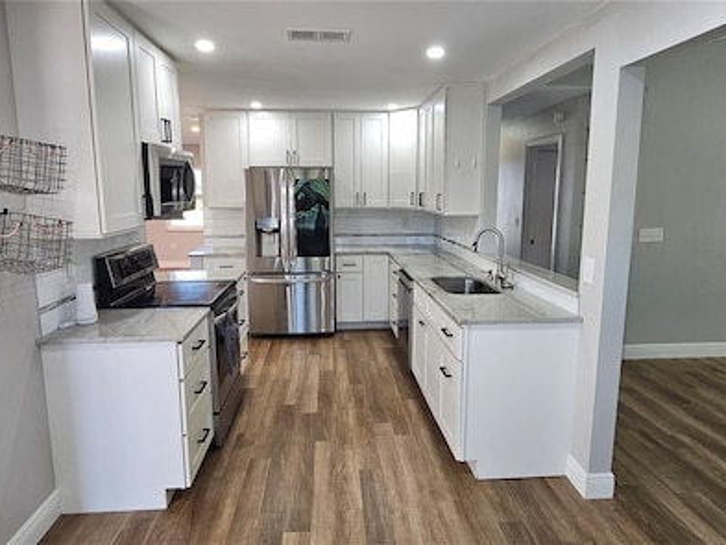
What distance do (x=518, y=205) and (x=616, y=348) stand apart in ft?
14.1

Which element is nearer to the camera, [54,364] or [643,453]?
[54,364]

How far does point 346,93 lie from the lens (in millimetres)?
4464

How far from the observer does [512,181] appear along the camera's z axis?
6628 millimetres

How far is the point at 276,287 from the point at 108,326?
267 centimetres

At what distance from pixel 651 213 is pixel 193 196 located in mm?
3741

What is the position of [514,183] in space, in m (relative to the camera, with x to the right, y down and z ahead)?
(1.97, -1.16, 6.58)

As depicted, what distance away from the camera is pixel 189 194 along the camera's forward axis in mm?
3332

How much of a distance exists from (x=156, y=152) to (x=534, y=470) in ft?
8.79

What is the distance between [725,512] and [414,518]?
4.86ft

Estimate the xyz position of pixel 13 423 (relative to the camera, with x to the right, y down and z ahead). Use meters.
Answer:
(-1.42, 0.62, 2.05)

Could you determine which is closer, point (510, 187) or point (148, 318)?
point (148, 318)

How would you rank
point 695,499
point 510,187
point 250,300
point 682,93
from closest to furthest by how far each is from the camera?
point 695,499, point 682,93, point 250,300, point 510,187

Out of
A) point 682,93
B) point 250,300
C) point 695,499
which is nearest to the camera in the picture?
point 695,499

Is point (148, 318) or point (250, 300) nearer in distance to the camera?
point (148, 318)

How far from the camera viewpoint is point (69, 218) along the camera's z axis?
228cm

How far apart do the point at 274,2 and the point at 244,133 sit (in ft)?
10.1

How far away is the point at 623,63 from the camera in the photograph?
2.20 metres

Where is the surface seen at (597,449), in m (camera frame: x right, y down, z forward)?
(1.16, 0.88, 2.51)

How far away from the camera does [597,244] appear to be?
2430 millimetres

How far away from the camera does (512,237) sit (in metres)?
6.66

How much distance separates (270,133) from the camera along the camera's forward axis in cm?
529

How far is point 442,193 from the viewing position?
14.3 feet
